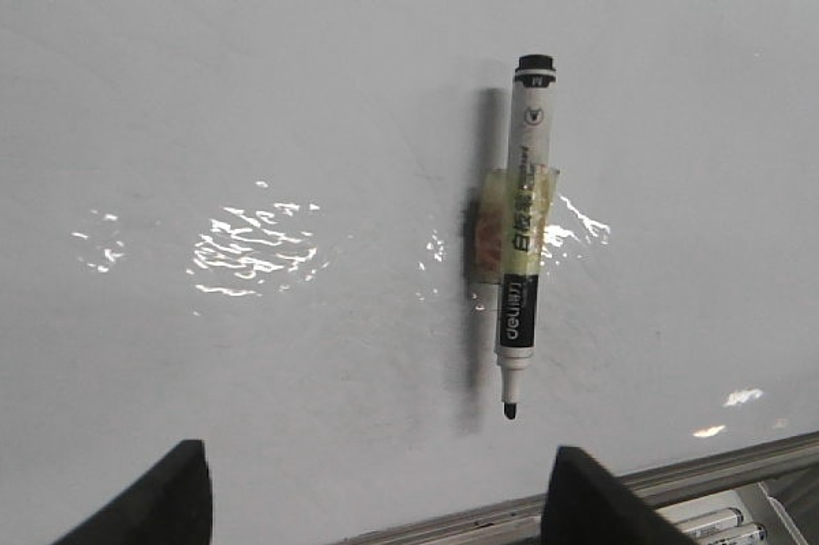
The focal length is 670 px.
Gripper-to-whiteboard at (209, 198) alignment offset, please.
Answer:
Move the gripper 5.3 centimetres to the left and 2.8 centimetres up.
Ignoring left-right and up-down, how far ahead of the fingers along the tool axis is the whiteboard?
Answer:
That'd be 11.3 centimetres.
